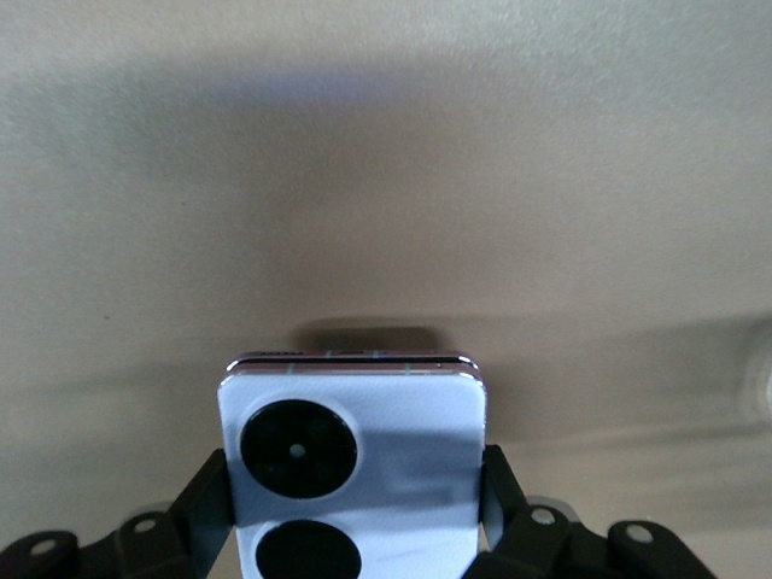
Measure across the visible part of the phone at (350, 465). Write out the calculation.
True span ~ 7.3 cm
Opposite edges: (228, 465), (480, 465)
Span in pixels = 480 - 228 = 252 px
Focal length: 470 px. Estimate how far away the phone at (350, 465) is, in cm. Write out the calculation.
Distance from the camera = focal length * true span / span in pixels = 470 * 7.3 / 252 = 13.6 cm
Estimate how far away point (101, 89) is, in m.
0.132
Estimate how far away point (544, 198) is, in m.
0.142
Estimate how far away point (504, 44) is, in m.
0.124
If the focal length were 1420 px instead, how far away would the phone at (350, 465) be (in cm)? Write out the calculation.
Distance from the camera = focal length * true span / span in pixels = 1420 * 7.3 / 252 = 41.1 cm
